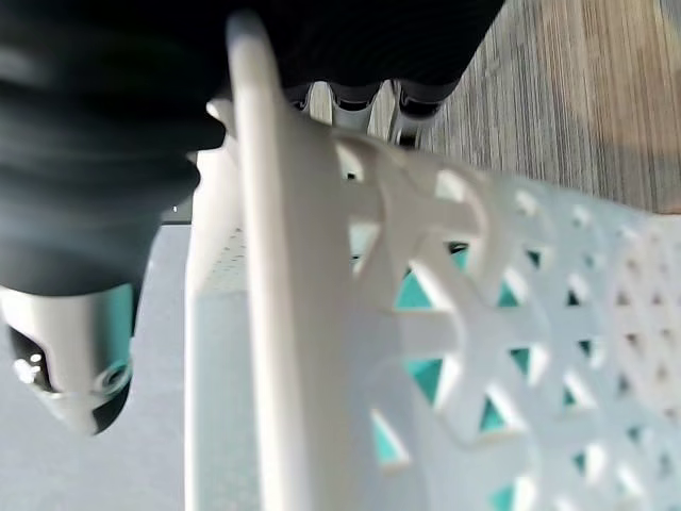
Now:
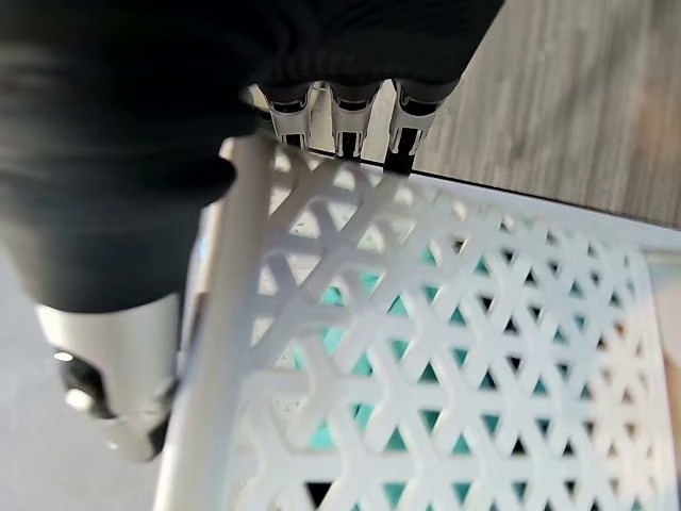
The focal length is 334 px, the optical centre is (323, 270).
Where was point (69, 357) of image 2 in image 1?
on the gripper
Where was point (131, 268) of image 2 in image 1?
on the gripper
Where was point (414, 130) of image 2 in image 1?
on the gripper
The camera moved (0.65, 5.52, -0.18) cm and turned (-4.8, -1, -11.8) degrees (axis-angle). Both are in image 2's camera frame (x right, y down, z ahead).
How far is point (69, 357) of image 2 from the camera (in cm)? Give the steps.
Same point in image 1: it moves with the camera, so can't triangulate
Depth ≈ 6.8 cm
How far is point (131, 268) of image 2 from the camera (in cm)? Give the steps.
Same point in image 1: it moves with the camera, so can't triangulate
Depth ≈ 5.9 cm
